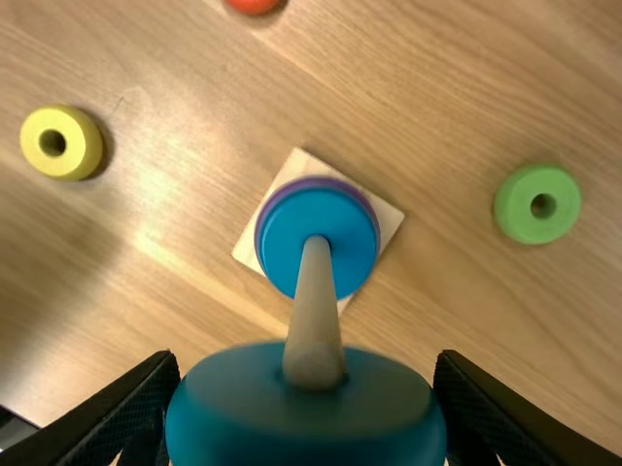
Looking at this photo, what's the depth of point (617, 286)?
about 27.1 centimeters
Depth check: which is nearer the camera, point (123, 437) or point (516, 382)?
point (123, 437)
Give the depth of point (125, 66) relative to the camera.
about 24.8 centimeters
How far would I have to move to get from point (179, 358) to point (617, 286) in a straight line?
about 32.9 centimeters
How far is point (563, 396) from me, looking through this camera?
about 28.9 centimeters
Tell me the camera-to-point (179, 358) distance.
about 28.7 centimeters
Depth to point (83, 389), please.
about 29.3 centimeters
